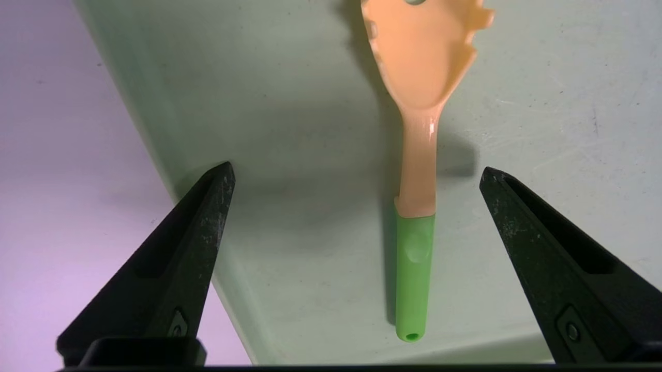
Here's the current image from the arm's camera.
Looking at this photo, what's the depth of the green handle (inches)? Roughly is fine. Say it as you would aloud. Five inches
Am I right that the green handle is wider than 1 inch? No
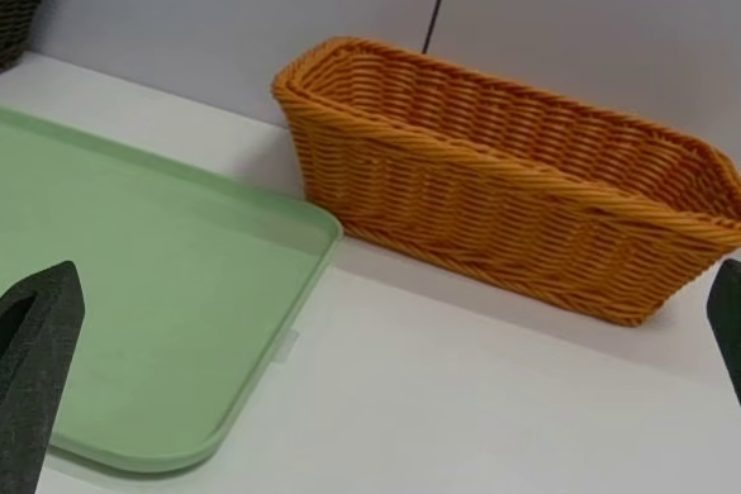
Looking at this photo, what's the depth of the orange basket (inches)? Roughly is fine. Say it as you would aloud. Eighteen inches
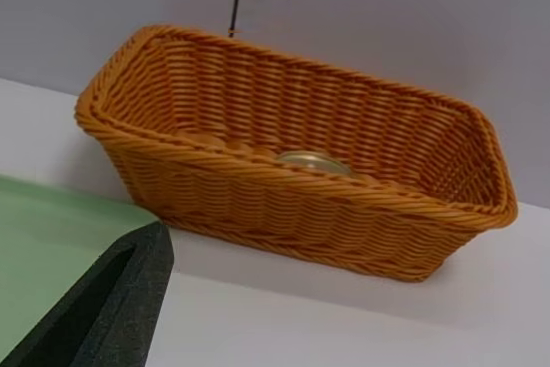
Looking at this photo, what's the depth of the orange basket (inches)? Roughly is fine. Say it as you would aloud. Twenty-two inches
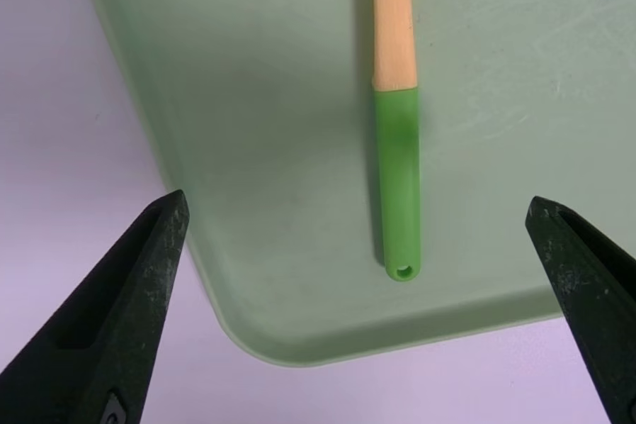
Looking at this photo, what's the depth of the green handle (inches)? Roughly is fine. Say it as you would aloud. Six inches
